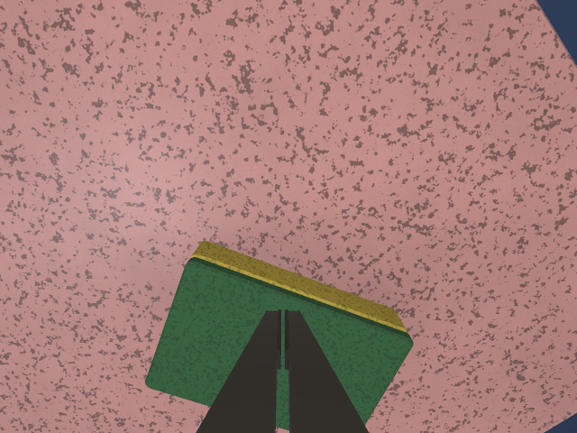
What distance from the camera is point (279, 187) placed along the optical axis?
14.6 centimetres

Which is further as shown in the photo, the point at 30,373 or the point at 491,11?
the point at 30,373

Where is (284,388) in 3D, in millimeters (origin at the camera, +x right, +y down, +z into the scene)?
(-2, 77, 146)

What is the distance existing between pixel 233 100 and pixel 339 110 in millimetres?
44

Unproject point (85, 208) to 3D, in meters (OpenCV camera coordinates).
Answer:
(-0.092, -0.003, 0.148)

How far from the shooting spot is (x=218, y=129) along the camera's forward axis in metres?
0.139

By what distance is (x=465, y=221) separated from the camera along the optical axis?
0.152 meters

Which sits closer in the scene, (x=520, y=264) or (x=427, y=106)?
(x=427, y=106)

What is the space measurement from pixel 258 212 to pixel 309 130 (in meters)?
0.043

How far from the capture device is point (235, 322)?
13.7 cm

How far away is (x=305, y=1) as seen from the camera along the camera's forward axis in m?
0.126

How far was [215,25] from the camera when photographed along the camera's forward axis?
0.420 feet

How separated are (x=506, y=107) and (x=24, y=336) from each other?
9.91 inches

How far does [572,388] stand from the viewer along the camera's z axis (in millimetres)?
180

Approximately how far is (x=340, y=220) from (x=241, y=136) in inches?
2.29

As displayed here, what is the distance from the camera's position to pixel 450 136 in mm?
141
